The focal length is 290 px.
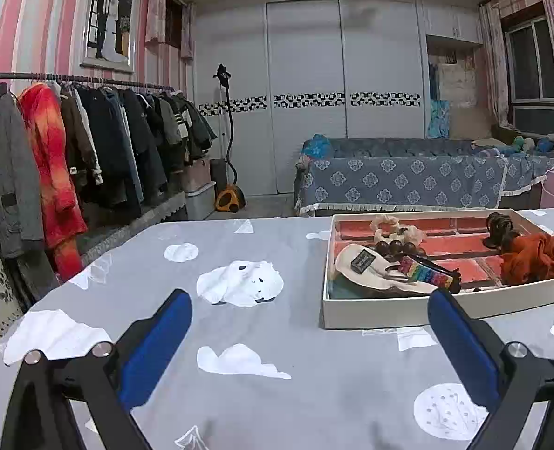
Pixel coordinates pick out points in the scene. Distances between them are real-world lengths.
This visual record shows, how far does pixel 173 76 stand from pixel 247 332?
3.54 m

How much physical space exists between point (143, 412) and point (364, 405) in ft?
0.55

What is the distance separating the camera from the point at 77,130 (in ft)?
3.54

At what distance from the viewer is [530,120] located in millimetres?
2193

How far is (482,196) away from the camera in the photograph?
4.718 ft

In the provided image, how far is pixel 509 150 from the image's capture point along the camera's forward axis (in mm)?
2131

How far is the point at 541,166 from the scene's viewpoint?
4.259 ft

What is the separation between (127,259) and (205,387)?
0.29 meters

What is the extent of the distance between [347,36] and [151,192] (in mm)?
2943

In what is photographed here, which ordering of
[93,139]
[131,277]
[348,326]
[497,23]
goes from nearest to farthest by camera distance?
[348,326] < [131,277] < [93,139] < [497,23]

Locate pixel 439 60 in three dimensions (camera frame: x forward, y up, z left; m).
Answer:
(2.989, 2.246, -2.188)

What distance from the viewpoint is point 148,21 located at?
212.8cm

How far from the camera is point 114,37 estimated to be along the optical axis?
1.80 m

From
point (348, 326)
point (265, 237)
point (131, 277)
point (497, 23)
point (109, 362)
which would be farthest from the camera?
point (497, 23)

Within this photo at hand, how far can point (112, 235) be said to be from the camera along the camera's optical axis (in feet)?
5.19

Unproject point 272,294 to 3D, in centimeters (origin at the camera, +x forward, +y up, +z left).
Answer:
(32.6, -8.0, 0.6)

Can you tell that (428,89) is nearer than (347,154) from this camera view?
No

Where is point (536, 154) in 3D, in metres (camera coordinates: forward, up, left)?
(1.816, 0.630, -2.435)

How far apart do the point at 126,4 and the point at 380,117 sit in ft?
10.46

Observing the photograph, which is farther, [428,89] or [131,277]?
[428,89]

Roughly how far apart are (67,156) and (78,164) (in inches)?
3.02

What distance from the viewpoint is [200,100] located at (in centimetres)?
346.1

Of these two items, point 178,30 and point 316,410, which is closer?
point 316,410
